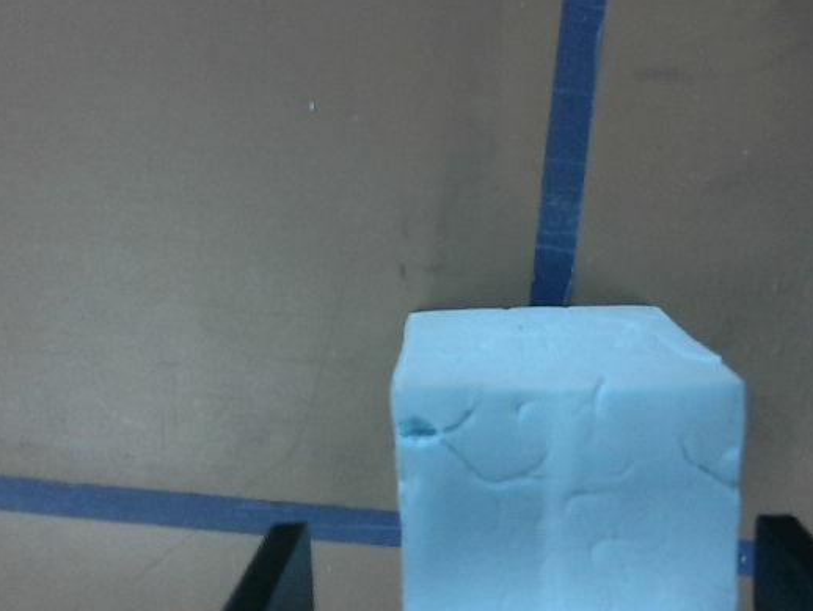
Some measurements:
- the resting blue block vertical alignment error from the tool axis, hand camera: Up: 3.4 centimetres
- the resting blue block lateral offset from jaws: Right: 0.4 centimetres
- estimated depth of the resting blue block: 12.3 centimetres
